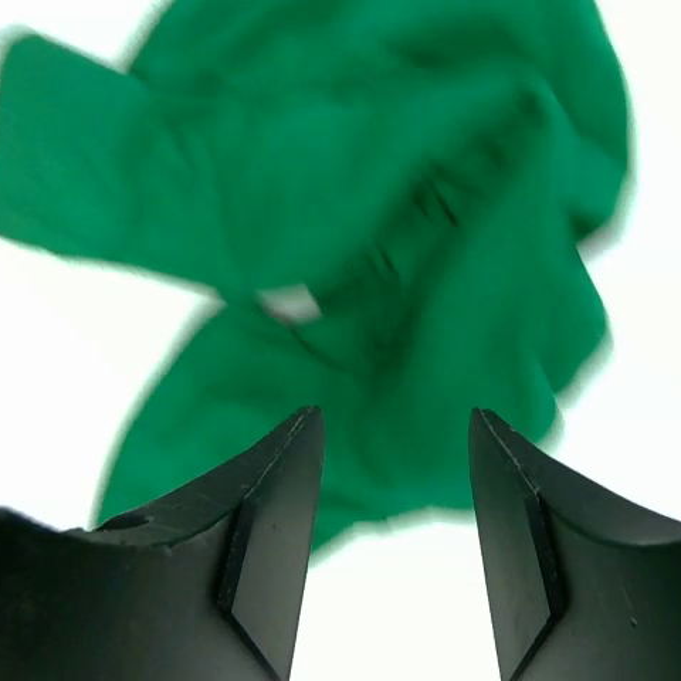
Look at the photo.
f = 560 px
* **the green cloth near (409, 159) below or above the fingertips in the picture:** above
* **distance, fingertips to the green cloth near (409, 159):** 14.1 cm
